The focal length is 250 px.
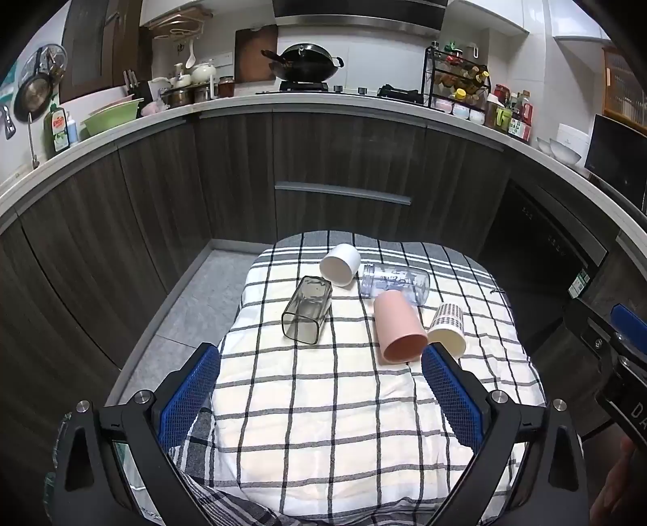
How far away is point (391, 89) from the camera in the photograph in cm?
85.5

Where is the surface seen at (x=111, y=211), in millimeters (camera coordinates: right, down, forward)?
(-656, -197, 554)

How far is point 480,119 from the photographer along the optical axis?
86.3cm

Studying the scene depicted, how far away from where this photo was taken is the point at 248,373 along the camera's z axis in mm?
333

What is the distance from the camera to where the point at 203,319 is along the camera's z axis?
0.988 metres

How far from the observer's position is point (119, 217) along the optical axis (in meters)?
0.595

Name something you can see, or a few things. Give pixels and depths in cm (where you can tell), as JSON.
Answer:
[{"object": "clear printed glass", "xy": [394, 283]}, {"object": "houndstooth paper cup", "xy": [447, 330], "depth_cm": 32.8}, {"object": "checked cloth", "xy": [324, 405], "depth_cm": 30.4}, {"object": "white cup", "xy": [341, 265], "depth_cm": 45.2}, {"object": "square smoky glass", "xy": [306, 310]}, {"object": "floor", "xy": [194, 308], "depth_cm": 102.7}]

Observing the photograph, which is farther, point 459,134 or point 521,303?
point 459,134

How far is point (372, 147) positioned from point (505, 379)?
2.850 feet

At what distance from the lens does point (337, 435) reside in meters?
0.271

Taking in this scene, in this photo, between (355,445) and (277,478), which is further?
(355,445)

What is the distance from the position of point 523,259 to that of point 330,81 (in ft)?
4.342

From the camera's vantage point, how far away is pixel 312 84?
0.888m

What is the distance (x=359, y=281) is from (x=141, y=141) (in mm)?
845

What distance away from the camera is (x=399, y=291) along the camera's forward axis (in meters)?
0.410

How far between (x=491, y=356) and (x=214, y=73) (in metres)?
1.761

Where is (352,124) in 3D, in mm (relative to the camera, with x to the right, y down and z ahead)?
(119, -559, 805)
